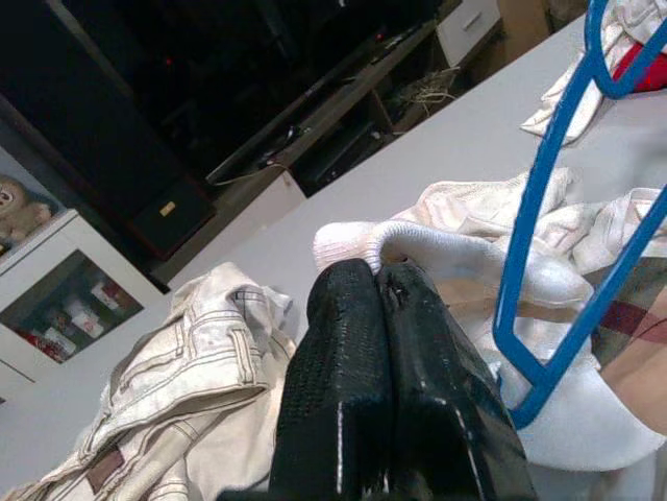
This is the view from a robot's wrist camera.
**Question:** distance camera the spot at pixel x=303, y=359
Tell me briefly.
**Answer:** It's roughly 69 millimetres from the lens.

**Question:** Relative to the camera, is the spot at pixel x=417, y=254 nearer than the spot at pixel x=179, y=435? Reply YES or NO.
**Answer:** YES

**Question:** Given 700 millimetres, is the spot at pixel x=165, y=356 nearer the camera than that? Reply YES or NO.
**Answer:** YES

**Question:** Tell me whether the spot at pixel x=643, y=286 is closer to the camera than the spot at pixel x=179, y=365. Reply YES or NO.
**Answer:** YES

